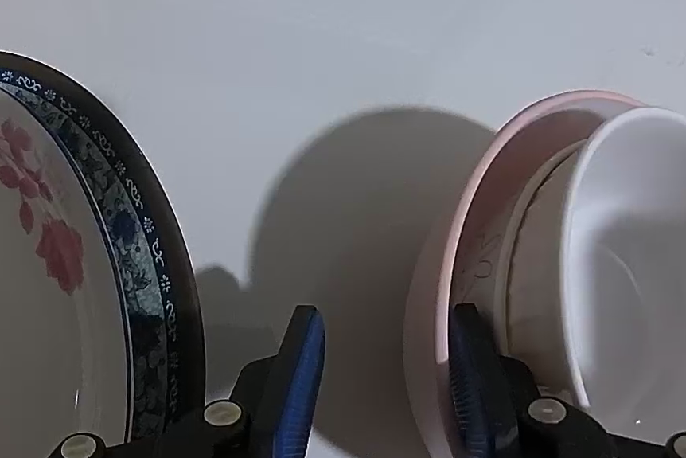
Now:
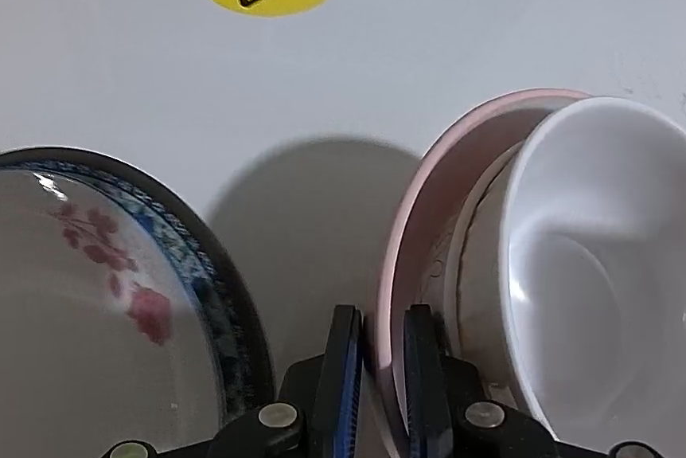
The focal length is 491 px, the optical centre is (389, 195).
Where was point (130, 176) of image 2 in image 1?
[57, 84]
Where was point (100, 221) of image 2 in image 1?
[14, 136]
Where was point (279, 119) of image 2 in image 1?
[249, 36]
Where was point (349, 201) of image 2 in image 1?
[323, 135]
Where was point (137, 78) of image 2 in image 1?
out of view
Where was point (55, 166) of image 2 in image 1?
out of view
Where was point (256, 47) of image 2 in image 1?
out of view
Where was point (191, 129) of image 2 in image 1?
[144, 40]
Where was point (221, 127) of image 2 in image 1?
[179, 39]
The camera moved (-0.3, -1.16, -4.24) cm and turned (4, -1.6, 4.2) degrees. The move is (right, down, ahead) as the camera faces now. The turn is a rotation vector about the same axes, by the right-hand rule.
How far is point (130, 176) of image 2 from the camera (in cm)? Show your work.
Same point in image 1: (57, 84)
Lens distortion: too large to triangulate
Depth by eye ≈ 18.2 cm
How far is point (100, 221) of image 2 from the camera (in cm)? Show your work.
Same point in image 1: (14, 136)
Lens distortion: too large to triangulate
Depth by eye ≈ 16.6 cm
